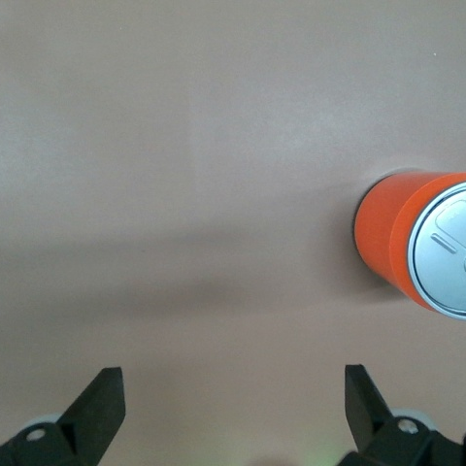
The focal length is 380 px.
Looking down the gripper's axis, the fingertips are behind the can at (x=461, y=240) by 26.1 centimeters.
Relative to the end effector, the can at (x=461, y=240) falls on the right.
